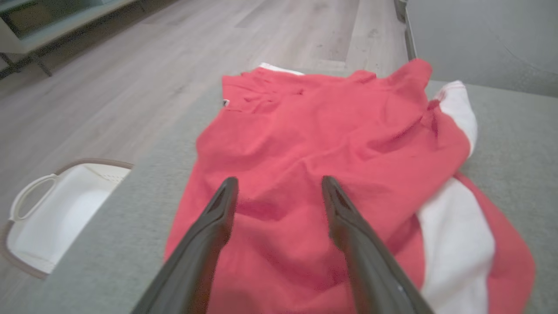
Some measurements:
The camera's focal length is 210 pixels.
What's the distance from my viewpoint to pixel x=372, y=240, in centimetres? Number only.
7.2

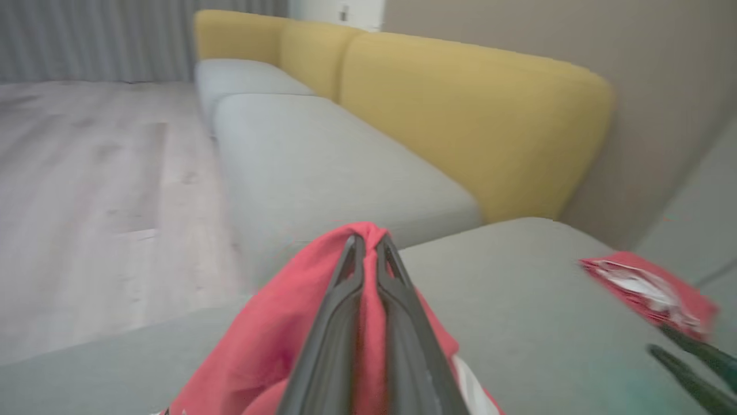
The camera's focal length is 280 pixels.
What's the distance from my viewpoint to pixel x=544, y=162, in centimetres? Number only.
68.9

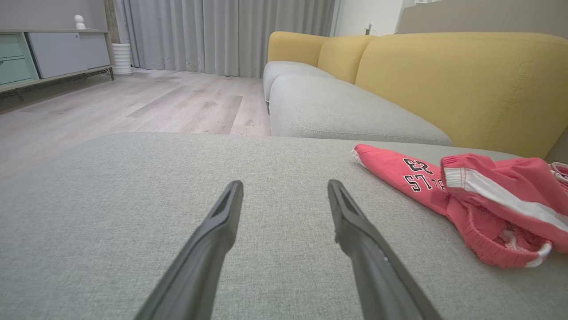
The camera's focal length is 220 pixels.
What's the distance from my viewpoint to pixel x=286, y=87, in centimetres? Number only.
110.8

